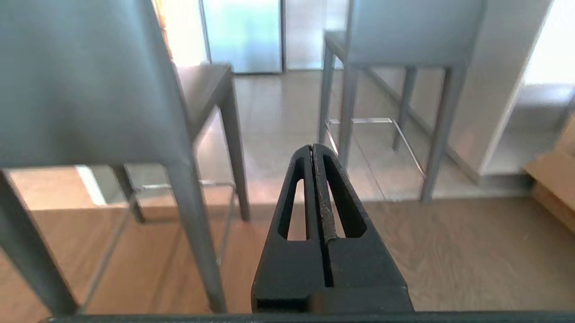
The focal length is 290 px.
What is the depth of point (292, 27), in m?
2.541
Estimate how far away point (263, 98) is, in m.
2.159
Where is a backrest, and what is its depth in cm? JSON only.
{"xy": [404, 32], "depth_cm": 83.1}
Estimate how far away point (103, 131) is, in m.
0.402
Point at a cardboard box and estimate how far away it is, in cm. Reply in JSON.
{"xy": [551, 168], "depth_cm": 105.3}
